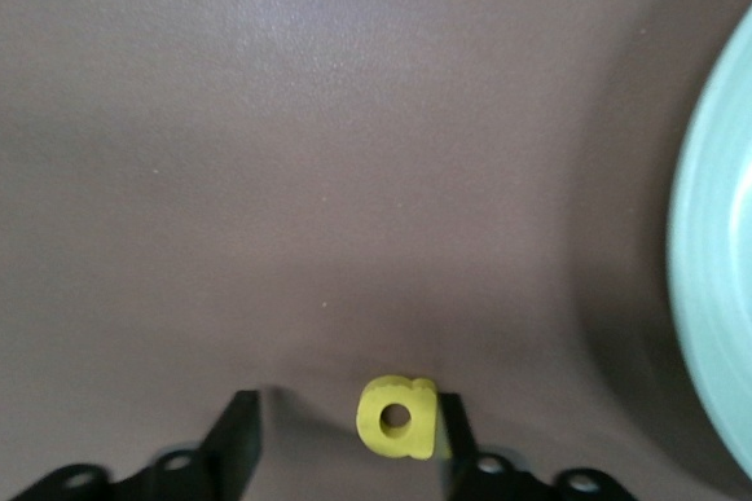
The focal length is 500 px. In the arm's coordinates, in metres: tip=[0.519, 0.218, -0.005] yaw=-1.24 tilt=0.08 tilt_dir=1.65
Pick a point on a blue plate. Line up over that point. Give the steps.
Blue plate: at (733, 203)
Spot straight below the gripper: (350, 419)
Error right in the image ≈ 0.106 m
Error up in the image ≈ 0.069 m
Image right, in the arm's axes = (cos(yaw), sin(yaw)) = (cos(-1.24), sin(-1.24)) = (0.325, -0.946)
Image up, in the arm's axes = (-sin(yaw), cos(yaw)) = (0.946, 0.325)
Move = error right * image right + error up * image up = 0.106 * (0.325, -0.946) + 0.069 * (0.946, 0.325) = (0.100, -0.078) m
New position = tip + move = (0.519, 0.218) + (0.100, -0.078) = (0.619, 0.140) m
Distance to move = sqrt(0.100^2 + (-0.078)^2) = 0.127 m
Lined up to begin with (within 0.02 m)? 0.127 >= 0.02, so no
